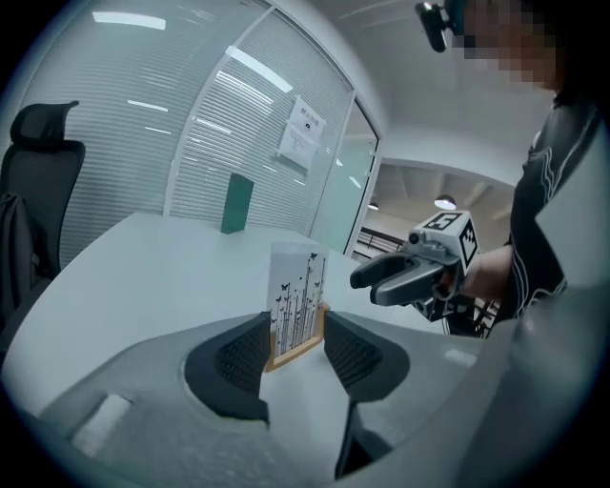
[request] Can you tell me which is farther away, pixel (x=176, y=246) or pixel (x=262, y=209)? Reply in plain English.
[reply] Pixel (x=262, y=209), by depth.
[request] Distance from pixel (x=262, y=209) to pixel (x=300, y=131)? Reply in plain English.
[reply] Best guess: 621 millimeters.
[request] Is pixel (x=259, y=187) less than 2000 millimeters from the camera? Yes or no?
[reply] yes
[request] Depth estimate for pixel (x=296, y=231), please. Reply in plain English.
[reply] It's roughly 1188 millimeters from the lens.
